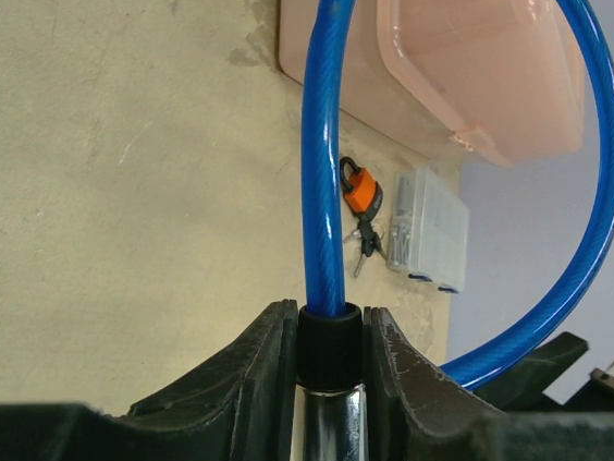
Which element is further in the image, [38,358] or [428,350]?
[428,350]

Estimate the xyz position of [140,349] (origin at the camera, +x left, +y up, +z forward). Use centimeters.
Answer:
(10.0, -7.2, 29.5)

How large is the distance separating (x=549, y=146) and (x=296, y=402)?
1.765 ft

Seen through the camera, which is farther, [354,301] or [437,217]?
[437,217]

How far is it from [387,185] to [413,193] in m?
0.03

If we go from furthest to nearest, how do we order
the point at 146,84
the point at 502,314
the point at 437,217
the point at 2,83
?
the point at 502,314 > the point at 437,217 > the point at 146,84 > the point at 2,83

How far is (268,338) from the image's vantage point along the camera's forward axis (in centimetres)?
10.8

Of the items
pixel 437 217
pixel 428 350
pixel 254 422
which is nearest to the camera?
pixel 254 422

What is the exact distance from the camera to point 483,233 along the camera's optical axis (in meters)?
0.84

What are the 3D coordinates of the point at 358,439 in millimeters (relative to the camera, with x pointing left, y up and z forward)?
(-15, -60, 133)

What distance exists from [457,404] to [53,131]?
0.828 ft

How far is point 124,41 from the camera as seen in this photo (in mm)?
288

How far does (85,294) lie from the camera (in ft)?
0.88

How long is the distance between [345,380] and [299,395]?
0.01 m

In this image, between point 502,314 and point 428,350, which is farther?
point 502,314

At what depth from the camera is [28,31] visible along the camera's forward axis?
0.24 m

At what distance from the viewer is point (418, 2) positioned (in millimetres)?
318

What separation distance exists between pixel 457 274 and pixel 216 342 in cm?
44.3

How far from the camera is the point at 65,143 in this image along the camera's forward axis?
0.26 metres

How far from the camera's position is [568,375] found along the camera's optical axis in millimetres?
697

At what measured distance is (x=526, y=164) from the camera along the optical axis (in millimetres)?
828

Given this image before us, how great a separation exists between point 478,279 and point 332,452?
75.6cm

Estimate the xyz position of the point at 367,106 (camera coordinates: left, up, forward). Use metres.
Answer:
(-0.060, 0.121, 0.456)
